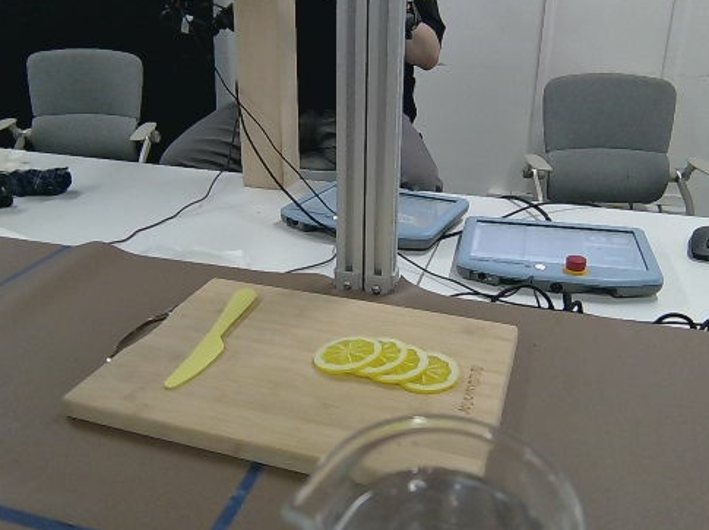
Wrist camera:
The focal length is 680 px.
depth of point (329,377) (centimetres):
57
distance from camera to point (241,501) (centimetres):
46
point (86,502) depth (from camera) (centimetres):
46
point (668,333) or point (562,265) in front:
point (668,333)
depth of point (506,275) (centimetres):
99
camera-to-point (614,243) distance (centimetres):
109
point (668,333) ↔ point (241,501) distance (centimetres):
45
